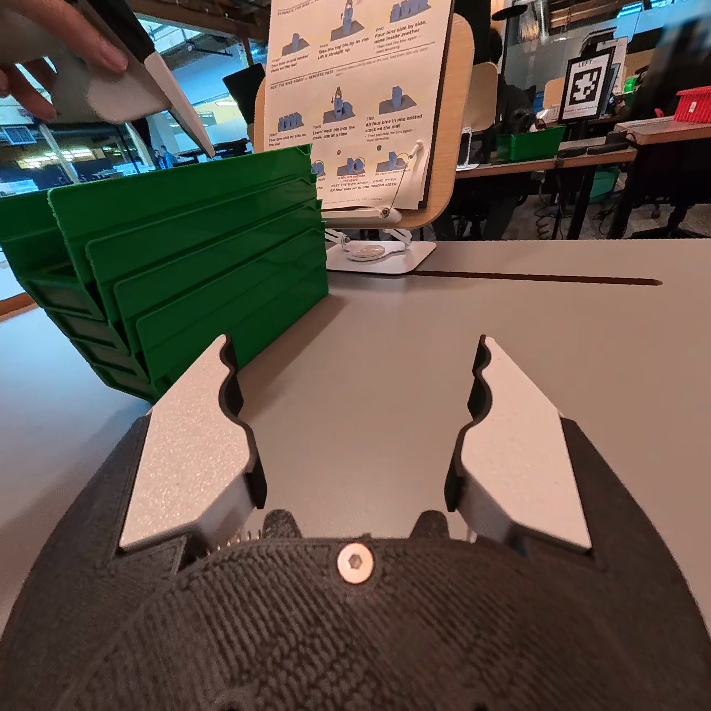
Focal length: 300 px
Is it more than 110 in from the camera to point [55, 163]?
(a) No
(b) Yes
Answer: b
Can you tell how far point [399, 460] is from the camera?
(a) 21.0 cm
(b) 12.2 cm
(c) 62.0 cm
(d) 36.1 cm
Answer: a
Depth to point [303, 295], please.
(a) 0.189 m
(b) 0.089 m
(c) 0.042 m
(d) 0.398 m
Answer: d
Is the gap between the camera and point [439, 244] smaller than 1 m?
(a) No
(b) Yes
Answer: b
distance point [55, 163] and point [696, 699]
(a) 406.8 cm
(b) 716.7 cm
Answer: b
